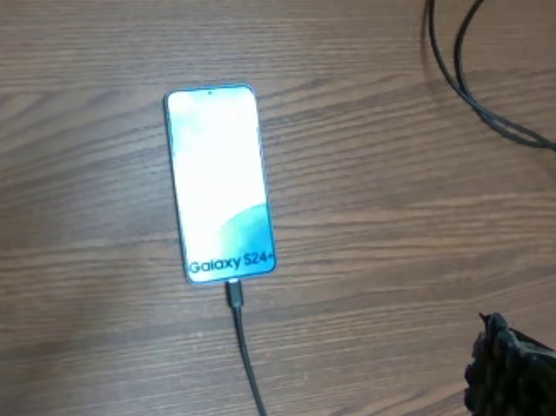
Along the direction of approach, how far does the phone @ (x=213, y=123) lie ahead of the tips? (in m) Round it. Answer: 0.34
